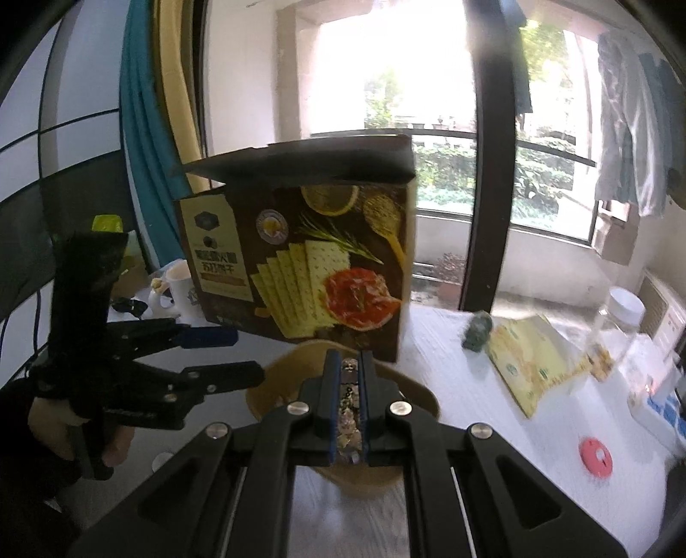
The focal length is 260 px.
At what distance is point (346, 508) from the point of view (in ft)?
0.531

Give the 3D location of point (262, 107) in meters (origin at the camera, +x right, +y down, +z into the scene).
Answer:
(-0.608, -1.286, 1.498)

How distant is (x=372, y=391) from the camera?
8.7 centimetres

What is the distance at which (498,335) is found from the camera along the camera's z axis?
0.921 ft

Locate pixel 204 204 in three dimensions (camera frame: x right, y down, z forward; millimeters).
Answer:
(-178, -104, 283)

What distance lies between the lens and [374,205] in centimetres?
22.9

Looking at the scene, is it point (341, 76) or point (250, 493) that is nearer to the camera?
point (250, 493)

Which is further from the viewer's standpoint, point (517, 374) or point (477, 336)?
point (477, 336)

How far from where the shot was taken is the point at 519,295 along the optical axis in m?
1.721

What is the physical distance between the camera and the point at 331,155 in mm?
223

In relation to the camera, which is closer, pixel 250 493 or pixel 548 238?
pixel 250 493

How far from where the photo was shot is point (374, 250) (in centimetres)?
25.2

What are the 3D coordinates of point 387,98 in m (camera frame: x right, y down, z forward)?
(0.317, -1.459, 1.638)

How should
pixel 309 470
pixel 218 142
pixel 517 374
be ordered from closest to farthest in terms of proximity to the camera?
pixel 309 470 < pixel 517 374 < pixel 218 142

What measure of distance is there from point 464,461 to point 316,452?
4.3cm

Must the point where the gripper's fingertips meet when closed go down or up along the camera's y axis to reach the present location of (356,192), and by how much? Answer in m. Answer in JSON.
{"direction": "up", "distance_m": 0.122}

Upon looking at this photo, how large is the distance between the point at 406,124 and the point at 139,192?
1845 mm

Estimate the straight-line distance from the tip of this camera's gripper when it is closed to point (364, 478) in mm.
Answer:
144

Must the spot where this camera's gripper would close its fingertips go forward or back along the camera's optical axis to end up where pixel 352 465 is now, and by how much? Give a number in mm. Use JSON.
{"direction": "forward", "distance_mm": 69}

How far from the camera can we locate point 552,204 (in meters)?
1.461

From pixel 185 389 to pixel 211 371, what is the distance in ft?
0.073

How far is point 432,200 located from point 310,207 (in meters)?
1.879

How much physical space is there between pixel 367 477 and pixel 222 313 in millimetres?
312

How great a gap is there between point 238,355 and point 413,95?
2082mm

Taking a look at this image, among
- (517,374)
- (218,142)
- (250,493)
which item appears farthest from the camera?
(218,142)

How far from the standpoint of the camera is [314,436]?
0.068 m

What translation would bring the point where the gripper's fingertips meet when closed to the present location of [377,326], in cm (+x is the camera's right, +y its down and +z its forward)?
(3.3, 0.8, 16.5)
